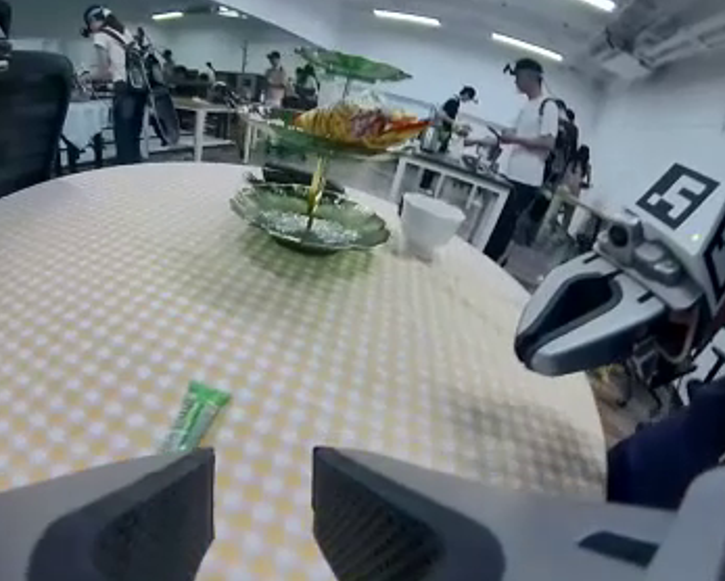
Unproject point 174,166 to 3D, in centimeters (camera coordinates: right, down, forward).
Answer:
(-43.4, -31.0, 63.7)

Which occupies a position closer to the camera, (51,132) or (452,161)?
(51,132)

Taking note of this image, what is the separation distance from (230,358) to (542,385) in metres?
0.353

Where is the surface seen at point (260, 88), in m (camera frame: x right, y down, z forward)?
(-1.385, -3.113, 4.182)

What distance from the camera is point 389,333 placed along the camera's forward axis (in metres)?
0.355

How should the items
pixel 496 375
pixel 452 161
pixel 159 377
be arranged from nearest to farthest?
pixel 159 377, pixel 496 375, pixel 452 161

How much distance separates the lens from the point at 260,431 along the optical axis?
0.675ft

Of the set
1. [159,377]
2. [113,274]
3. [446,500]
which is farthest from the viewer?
[113,274]

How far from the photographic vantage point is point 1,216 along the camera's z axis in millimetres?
284

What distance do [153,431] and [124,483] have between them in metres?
0.139

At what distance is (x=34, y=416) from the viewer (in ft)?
0.436

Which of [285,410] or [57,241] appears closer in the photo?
[285,410]

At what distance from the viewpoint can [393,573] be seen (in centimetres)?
6.8

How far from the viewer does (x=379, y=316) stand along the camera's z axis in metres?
0.375

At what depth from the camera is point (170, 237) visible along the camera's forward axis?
37.6 centimetres

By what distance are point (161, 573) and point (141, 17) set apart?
5816 mm

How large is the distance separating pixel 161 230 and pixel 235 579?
1.384 feet

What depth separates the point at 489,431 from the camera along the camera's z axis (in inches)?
11.06

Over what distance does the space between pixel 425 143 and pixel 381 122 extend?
2568mm

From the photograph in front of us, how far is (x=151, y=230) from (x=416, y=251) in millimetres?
425

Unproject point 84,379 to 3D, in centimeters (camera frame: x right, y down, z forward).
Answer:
(-20.8, 7.0, 17.4)

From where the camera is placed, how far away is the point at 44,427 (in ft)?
0.435

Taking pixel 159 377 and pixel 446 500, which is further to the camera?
pixel 159 377
